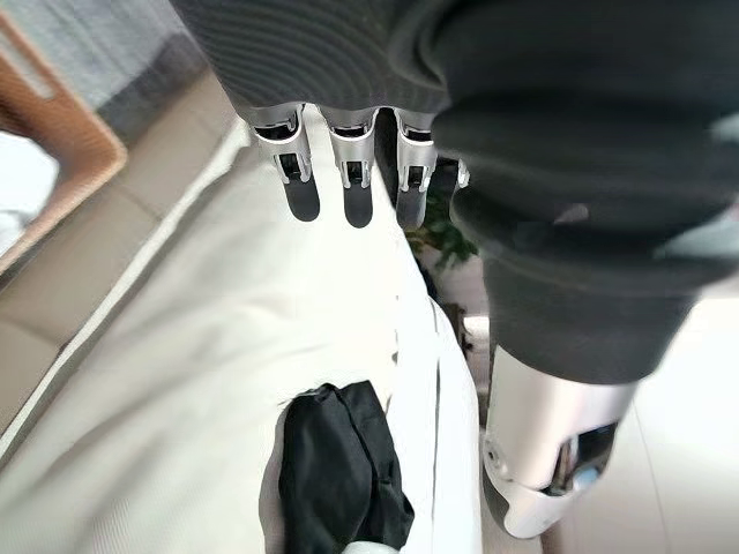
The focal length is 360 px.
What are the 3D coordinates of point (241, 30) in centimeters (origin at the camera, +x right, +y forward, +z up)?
(-2.6, 6.6, 4.8)

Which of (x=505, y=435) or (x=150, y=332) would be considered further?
(x=150, y=332)

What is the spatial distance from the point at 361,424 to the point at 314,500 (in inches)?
4.03

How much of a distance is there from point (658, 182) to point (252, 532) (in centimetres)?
44.5

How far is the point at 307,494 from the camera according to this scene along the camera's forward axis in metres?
0.405

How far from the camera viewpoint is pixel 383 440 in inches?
18.83

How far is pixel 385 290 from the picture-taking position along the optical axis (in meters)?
0.801

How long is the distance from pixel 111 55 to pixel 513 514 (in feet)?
3.398

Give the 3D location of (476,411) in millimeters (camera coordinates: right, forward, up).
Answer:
(400, 1585, -513)

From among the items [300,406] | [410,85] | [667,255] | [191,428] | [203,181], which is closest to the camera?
[667,255]

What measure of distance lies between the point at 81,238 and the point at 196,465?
319 mm

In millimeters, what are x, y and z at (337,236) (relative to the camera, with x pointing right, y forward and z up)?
(-83, 637, 104)

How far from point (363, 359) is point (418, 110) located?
0.593m

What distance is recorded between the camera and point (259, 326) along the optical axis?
0.452 meters

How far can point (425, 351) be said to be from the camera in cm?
109.1

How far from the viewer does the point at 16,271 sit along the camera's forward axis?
0.397 metres

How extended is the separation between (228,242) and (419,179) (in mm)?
417

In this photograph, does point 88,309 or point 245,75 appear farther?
point 88,309

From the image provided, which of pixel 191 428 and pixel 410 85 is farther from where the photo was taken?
pixel 191 428

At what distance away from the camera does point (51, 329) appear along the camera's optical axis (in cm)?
39.6

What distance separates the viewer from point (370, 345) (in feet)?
2.244

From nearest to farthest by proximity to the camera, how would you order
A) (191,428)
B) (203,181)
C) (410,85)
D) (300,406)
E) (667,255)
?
(667,255), (410,85), (191,428), (300,406), (203,181)

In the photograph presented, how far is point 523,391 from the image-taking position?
67 millimetres
